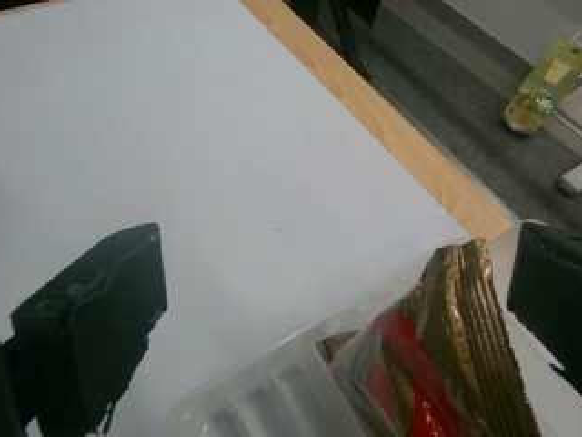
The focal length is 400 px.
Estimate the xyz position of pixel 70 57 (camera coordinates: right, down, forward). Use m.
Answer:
(-0.209, -0.152, 0.378)

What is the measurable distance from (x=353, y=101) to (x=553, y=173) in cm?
105.2

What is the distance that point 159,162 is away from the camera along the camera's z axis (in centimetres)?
32.8

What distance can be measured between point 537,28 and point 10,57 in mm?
1432

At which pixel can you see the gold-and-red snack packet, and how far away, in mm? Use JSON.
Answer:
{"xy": [435, 365], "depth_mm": 91}

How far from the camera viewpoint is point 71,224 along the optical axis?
29.4cm

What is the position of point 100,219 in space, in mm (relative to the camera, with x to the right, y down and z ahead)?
(-141, 1, 298)

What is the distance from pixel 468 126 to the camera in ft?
4.05

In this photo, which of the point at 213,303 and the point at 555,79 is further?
the point at 555,79

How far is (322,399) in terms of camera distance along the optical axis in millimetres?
247

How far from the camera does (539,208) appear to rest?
3.590ft

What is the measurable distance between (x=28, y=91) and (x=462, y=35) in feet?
4.92

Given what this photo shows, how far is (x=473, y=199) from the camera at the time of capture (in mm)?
359

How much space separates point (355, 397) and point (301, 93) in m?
0.30

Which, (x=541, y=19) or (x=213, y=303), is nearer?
(x=213, y=303)

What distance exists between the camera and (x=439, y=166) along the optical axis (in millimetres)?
377

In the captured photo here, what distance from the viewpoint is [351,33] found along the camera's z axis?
132.6 centimetres
